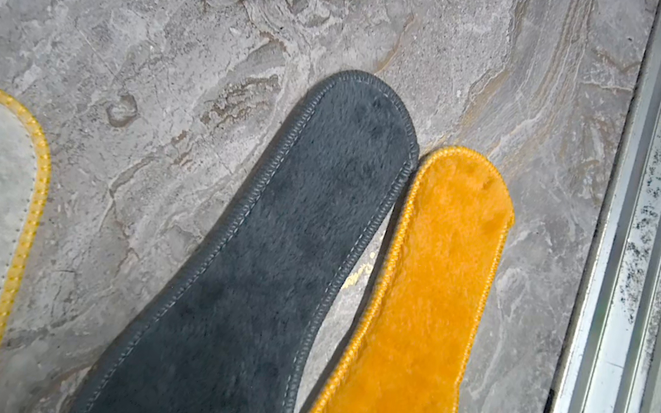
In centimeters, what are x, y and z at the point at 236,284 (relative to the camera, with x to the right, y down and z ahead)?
(-4.0, 3.1, 17.4)

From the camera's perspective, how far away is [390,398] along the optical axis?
18.7 cm

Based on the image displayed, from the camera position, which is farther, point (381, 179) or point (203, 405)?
point (381, 179)

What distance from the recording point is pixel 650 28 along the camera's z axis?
30.1 cm

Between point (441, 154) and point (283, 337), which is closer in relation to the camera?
point (283, 337)

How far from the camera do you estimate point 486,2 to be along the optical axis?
0.254 meters

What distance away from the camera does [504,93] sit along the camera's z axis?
248mm

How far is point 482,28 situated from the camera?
0.250 meters

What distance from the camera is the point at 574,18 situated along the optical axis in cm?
27.7

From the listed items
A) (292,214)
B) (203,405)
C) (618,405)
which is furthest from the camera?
(618,405)

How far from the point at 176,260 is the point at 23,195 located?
59 millimetres

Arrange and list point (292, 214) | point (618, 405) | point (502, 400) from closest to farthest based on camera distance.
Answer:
point (292, 214) < point (502, 400) < point (618, 405)

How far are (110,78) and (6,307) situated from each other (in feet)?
0.303

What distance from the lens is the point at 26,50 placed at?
167 millimetres

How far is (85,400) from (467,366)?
172mm

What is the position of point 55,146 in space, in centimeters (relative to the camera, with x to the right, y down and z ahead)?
(-10.8, -2.2, 16.5)

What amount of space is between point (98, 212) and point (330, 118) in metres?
0.107

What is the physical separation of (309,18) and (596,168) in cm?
18.9

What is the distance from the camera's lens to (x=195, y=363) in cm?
16.3

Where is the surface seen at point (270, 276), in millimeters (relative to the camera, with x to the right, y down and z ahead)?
(-26, 28, 179)

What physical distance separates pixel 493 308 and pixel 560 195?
78 millimetres

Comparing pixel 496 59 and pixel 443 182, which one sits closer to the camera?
pixel 443 182

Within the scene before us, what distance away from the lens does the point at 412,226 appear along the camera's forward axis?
8.14 inches
